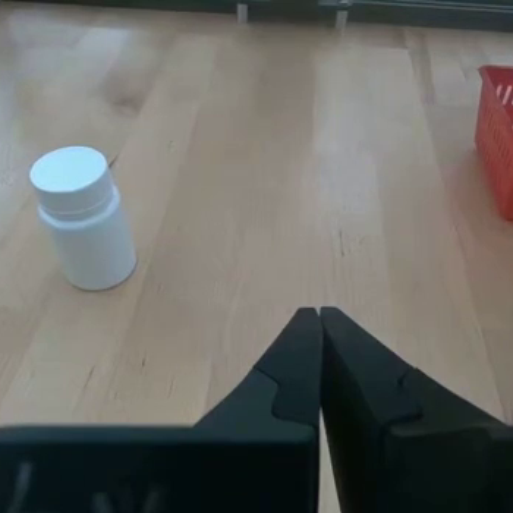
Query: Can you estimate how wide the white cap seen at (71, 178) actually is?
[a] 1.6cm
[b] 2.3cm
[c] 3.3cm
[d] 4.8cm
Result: [c]
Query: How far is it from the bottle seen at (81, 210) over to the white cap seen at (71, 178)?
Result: 1.6cm
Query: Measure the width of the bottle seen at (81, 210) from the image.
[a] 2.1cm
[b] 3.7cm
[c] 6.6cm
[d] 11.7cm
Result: [b]
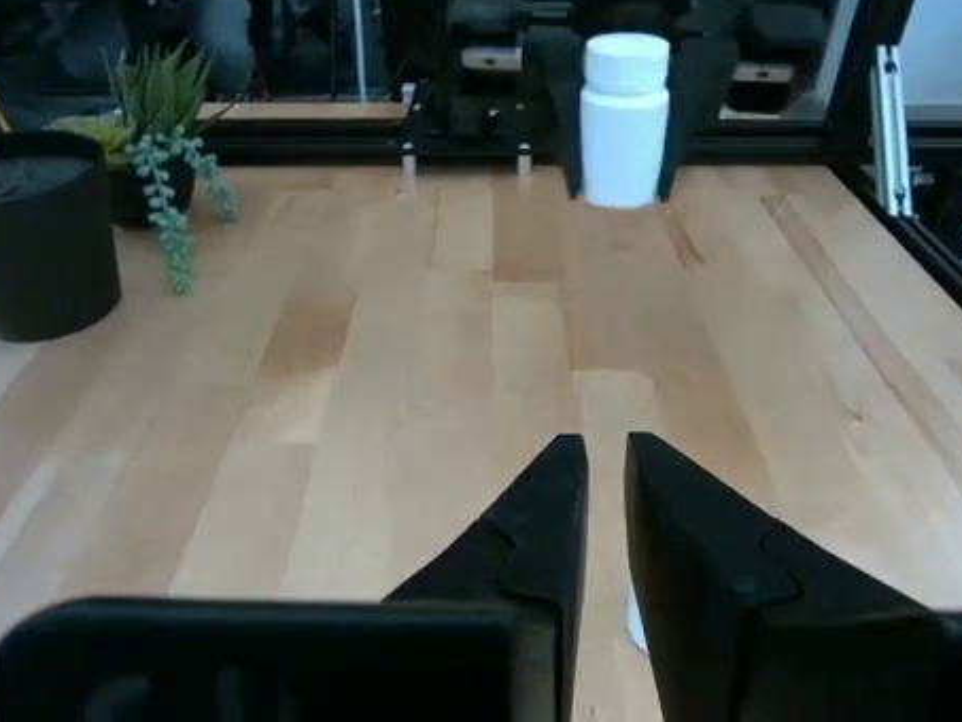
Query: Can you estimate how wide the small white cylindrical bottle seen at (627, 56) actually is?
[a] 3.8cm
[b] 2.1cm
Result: [a]
